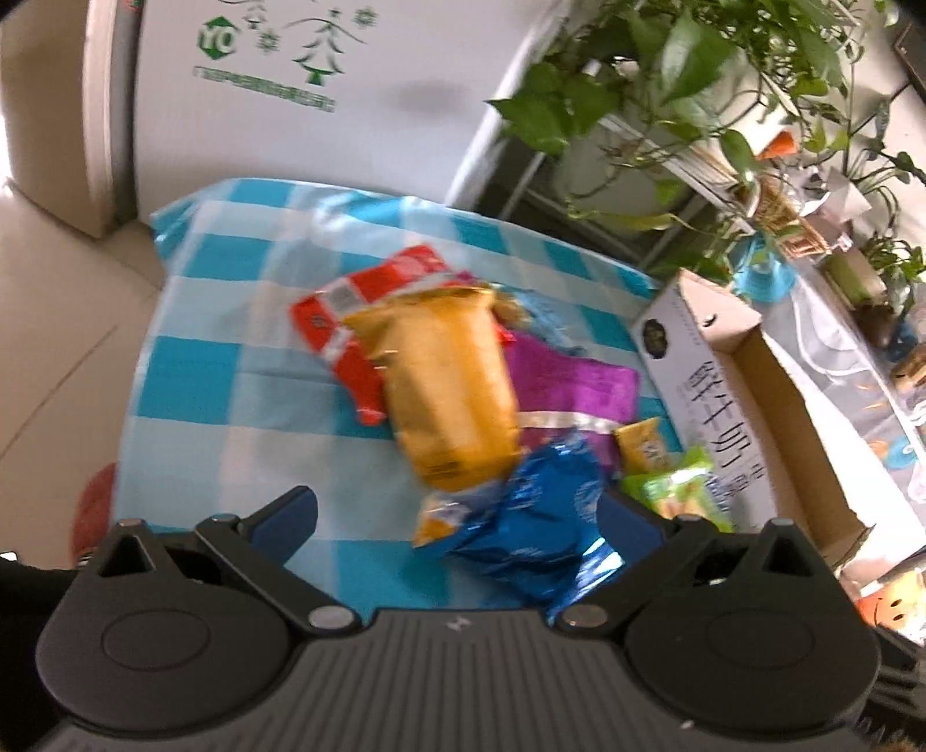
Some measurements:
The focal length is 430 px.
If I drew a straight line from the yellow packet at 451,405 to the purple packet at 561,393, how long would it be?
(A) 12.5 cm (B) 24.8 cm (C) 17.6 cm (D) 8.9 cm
(D) 8.9 cm
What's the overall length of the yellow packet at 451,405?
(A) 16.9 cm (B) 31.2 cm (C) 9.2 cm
(C) 9.2 cm
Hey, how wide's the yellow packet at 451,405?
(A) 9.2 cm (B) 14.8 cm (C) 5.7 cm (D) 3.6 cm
(C) 5.7 cm
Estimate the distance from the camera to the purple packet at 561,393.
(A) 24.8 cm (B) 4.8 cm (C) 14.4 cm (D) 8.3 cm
(A) 24.8 cm
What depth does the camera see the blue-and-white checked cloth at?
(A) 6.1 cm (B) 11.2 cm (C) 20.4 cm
(C) 20.4 cm
